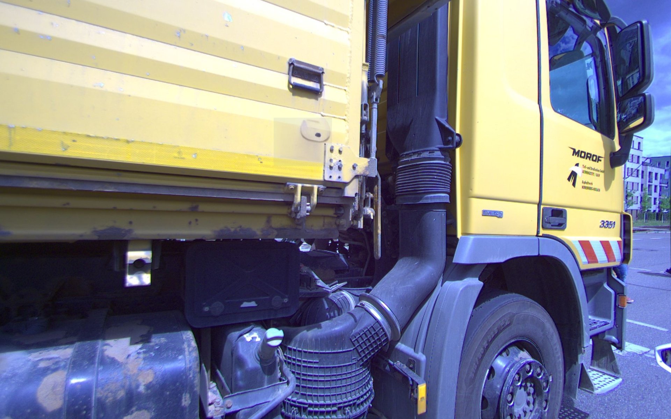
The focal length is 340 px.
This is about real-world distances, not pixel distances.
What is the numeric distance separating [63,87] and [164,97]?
0.29m

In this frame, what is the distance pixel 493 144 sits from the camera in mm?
1531

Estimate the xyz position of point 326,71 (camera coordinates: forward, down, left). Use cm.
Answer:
(119, -47, 4)

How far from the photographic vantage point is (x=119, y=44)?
1.14 m

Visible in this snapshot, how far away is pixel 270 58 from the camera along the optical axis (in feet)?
3.59

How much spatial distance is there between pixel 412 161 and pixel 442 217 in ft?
1.24

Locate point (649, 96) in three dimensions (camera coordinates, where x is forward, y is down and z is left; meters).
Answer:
(2.02, -0.65, -1.83)

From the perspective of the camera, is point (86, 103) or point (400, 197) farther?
point (400, 197)

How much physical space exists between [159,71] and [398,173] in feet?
3.54

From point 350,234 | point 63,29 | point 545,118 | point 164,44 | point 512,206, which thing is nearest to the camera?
point 63,29

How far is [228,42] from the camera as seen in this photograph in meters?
1.04

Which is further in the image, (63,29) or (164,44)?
(164,44)

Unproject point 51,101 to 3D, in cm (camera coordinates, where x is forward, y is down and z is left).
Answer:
(103, -32, 86)

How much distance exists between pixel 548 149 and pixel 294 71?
1580mm

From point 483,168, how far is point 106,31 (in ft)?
4.81

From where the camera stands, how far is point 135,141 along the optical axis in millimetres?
1194

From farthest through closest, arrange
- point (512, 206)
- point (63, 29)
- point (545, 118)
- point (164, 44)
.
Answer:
point (545, 118) > point (512, 206) > point (164, 44) > point (63, 29)

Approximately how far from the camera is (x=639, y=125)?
2124mm

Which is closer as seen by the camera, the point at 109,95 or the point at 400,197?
the point at 109,95

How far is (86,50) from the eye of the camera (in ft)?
3.54

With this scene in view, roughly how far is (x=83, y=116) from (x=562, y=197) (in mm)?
2331

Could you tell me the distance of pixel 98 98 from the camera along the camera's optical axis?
112cm

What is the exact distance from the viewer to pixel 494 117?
5.33 ft
